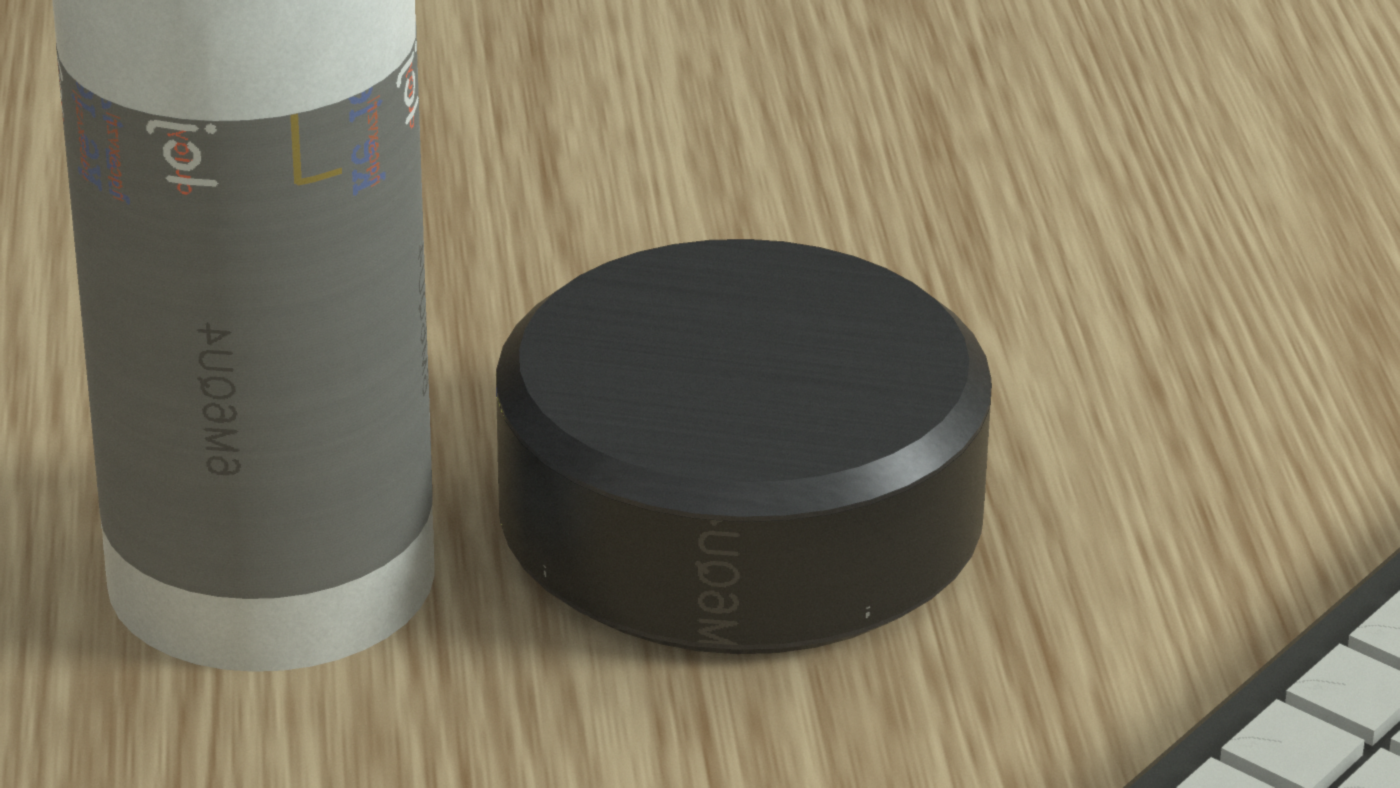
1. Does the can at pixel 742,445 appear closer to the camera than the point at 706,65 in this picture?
Yes.
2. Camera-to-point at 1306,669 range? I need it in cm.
The distance between the lens and the point at 1306,669 is 60.9 centimeters.
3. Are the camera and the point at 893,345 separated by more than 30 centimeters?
Yes.
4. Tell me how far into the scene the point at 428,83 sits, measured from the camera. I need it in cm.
The camera sees the point at 428,83 at a depth of 79.9 centimeters.
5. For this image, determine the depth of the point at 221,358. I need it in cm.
The point at 221,358 sits 59.4 centimeters from the camera.
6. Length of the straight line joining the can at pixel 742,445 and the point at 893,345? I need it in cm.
From the can at pixel 742,445 to the point at 893,345 it is 4.1 centimeters.
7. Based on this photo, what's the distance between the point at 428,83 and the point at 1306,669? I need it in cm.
The real-world distance between the point at 428,83 and the point at 1306,669 is approximately 26.9 centimeters.
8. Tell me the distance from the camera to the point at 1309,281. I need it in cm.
The camera's distance to the point at 1309,281 comes out to 73.6 centimeters.
